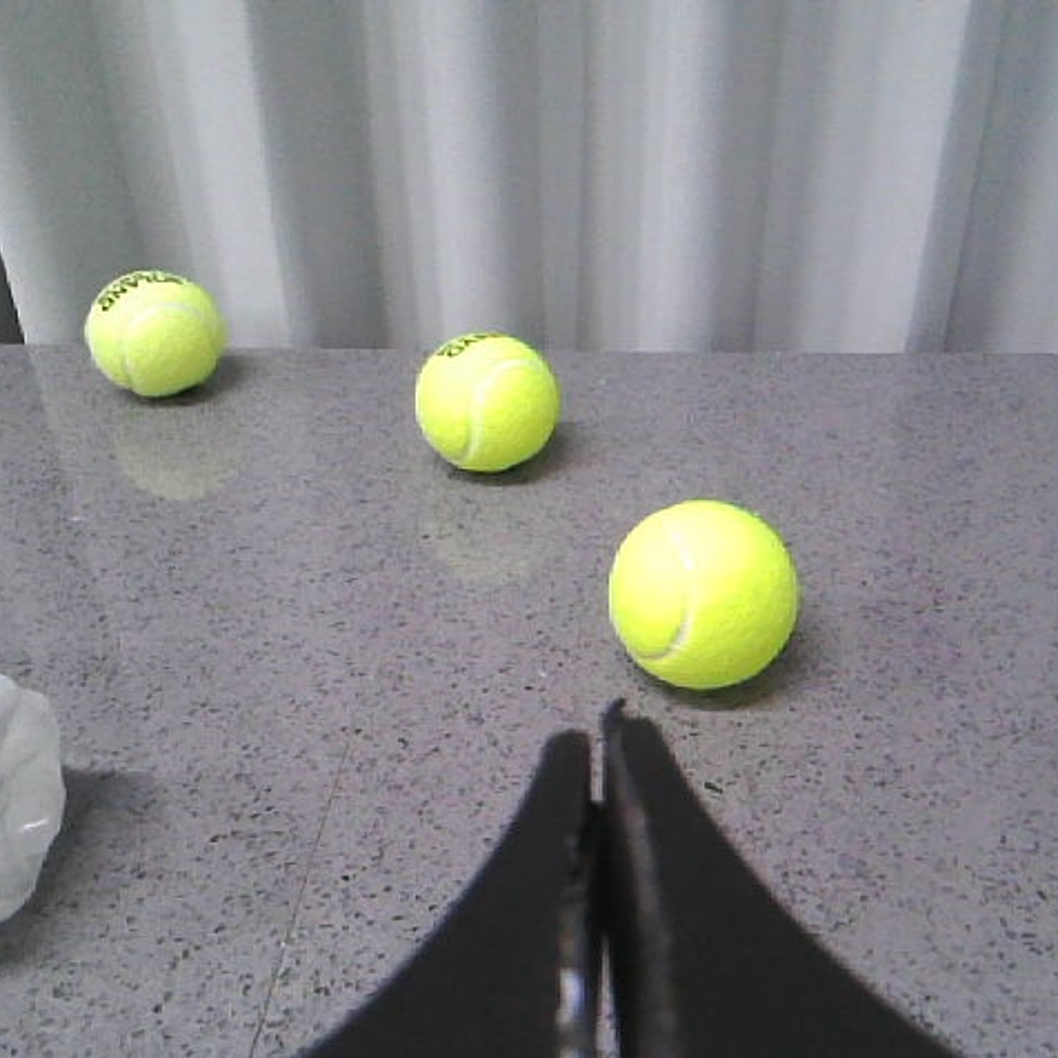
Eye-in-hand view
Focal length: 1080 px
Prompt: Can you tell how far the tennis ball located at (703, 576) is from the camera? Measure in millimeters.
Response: 363 millimeters

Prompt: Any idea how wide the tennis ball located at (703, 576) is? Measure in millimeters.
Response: 65 millimeters

